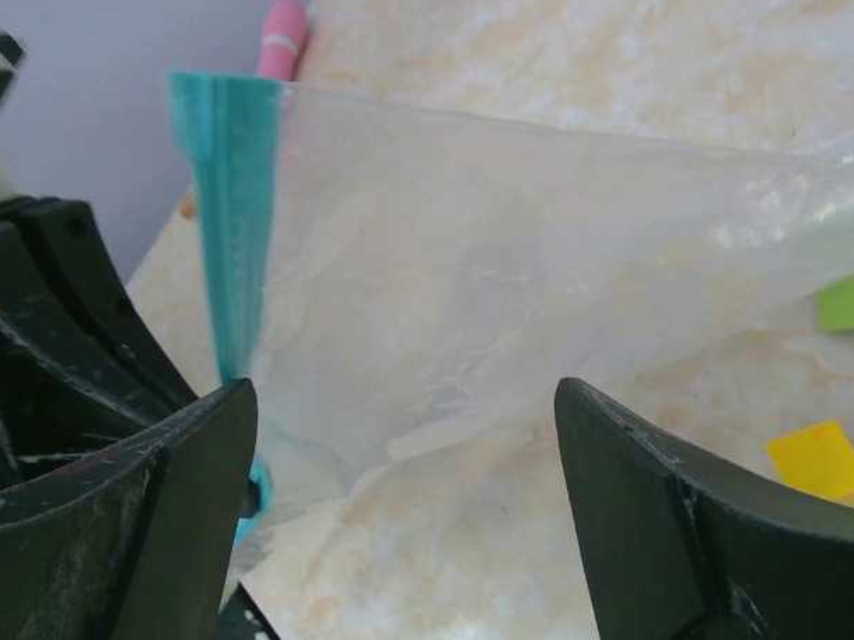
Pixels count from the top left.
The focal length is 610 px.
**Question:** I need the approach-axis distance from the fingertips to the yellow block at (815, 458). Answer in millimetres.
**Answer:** 14 millimetres

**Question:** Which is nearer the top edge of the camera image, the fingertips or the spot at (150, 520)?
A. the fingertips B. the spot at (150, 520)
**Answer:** A

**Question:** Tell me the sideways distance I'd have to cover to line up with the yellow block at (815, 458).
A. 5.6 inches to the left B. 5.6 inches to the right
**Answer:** B

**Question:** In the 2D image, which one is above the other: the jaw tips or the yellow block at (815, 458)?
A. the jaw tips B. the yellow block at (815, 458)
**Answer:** A

